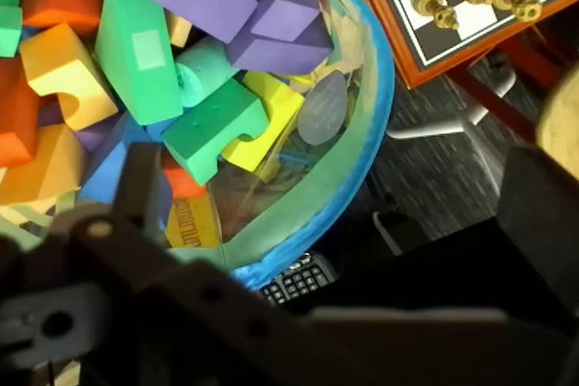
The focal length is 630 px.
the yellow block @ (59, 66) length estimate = 78 mm.
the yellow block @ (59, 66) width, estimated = 42 mm.
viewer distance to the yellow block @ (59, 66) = 415 mm.
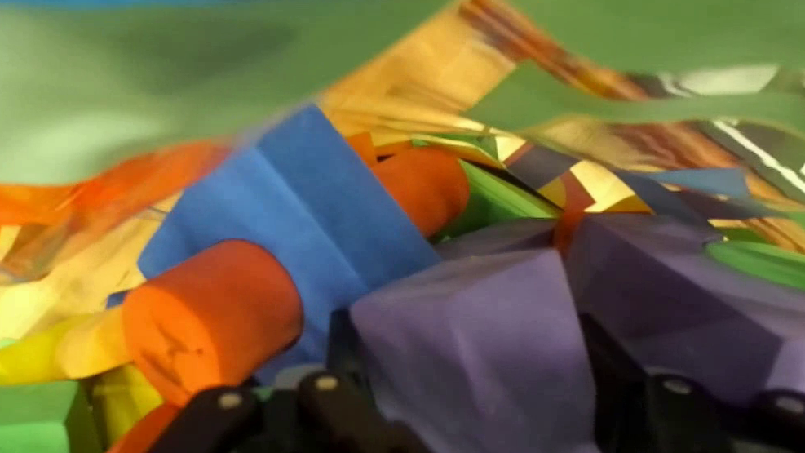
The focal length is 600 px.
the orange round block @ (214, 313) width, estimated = 50 mm.
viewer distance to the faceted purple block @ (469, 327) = 130 mm.
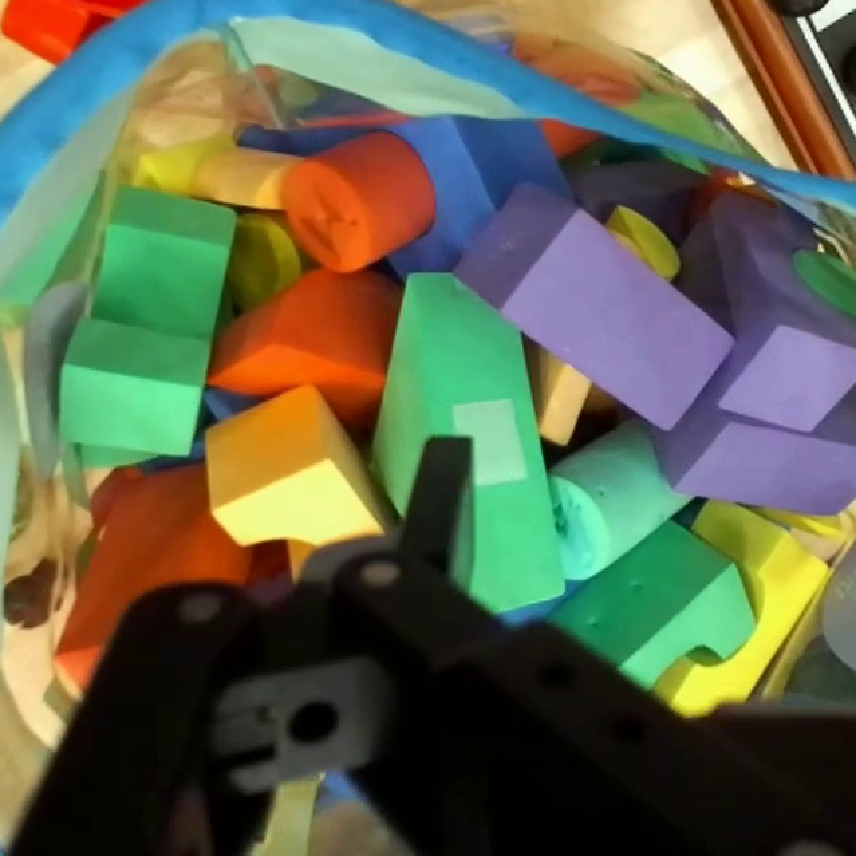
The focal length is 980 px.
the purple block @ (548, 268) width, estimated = 35 mm.
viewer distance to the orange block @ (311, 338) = 298 mm.
